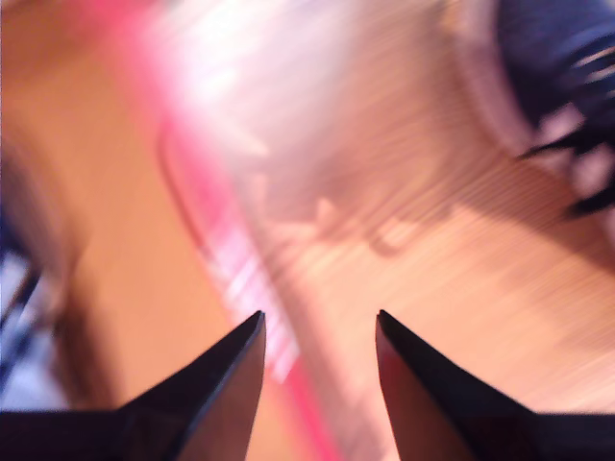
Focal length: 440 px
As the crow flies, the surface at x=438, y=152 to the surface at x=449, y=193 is 2.8 centimetres.
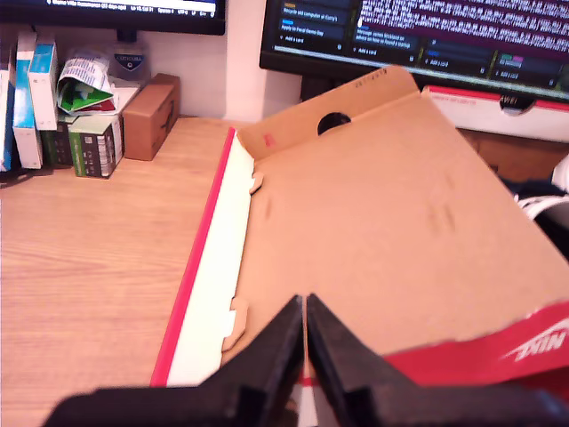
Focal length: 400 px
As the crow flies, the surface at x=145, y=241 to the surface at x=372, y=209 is 19.3 centimetres.
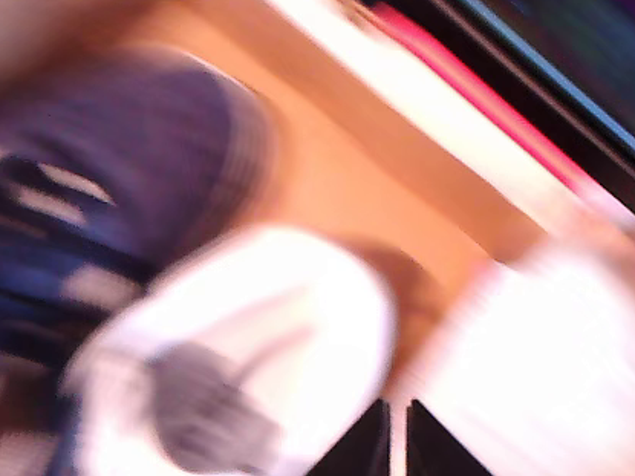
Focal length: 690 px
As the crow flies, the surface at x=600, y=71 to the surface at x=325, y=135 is 15.5 centimetres.
